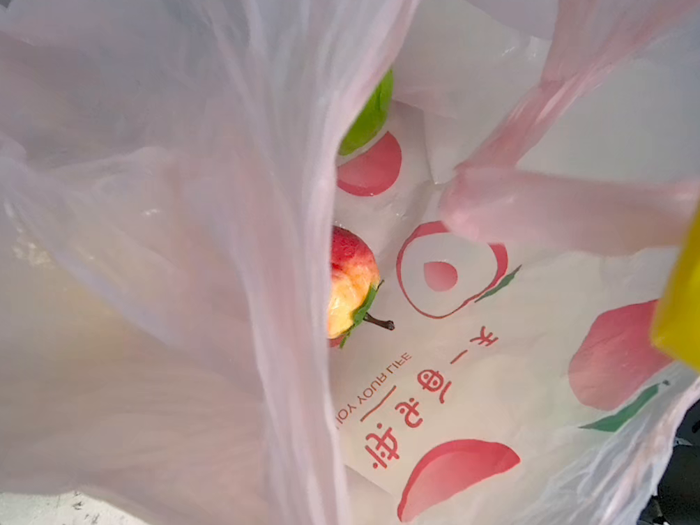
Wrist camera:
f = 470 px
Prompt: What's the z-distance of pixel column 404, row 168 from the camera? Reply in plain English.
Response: Looks like 292 mm.

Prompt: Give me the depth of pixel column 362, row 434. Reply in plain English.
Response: It's about 235 mm away.

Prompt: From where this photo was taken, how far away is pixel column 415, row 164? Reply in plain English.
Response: Its depth is about 294 mm.

